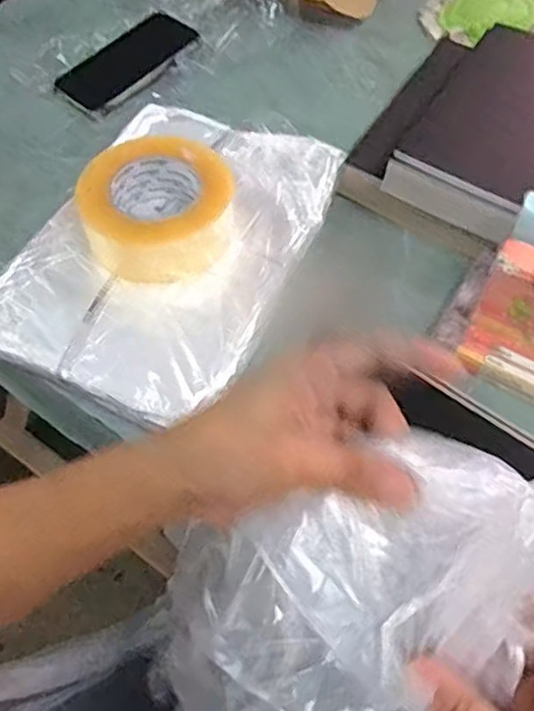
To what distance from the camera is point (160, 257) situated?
0.563 metres

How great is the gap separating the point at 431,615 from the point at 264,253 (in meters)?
0.355

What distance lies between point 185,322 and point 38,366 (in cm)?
12.3

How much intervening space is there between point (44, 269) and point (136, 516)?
1.144 ft

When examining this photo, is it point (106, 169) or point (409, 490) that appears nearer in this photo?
point (409, 490)

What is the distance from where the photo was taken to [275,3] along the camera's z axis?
0.756 m

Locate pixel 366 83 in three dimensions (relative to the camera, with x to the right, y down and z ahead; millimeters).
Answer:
(114, -314, 755)

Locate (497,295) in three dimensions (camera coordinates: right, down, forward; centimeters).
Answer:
(17.0, -4.4, 48.6)

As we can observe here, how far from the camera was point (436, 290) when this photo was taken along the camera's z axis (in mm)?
584

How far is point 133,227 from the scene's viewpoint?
0.570 meters

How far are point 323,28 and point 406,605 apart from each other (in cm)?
69.2

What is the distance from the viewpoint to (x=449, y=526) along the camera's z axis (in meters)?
0.263

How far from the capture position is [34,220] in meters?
0.650

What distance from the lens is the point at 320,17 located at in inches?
30.05

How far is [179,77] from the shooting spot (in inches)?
29.32

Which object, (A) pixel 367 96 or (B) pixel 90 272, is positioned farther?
(A) pixel 367 96

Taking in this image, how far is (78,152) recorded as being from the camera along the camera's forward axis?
70.1 cm

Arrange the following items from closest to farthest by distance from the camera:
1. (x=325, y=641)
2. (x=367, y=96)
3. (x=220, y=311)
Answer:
(x=325, y=641), (x=220, y=311), (x=367, y=96)

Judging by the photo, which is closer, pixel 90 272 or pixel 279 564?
pixel 279 564

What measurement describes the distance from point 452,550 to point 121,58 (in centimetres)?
68.8

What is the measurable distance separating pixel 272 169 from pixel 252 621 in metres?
0.459

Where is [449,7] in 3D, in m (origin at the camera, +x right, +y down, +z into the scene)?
(0.230, -0.439, 0.824)

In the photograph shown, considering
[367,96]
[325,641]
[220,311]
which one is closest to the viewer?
[325,641]
